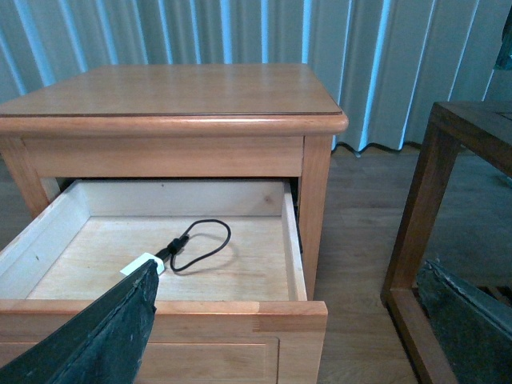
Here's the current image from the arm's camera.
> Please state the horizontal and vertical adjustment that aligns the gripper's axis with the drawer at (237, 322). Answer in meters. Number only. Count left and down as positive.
[0.024, 0.147]
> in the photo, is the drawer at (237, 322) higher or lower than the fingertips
lower
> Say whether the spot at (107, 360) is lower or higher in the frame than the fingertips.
lower
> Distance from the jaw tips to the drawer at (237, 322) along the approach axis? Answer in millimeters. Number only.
95
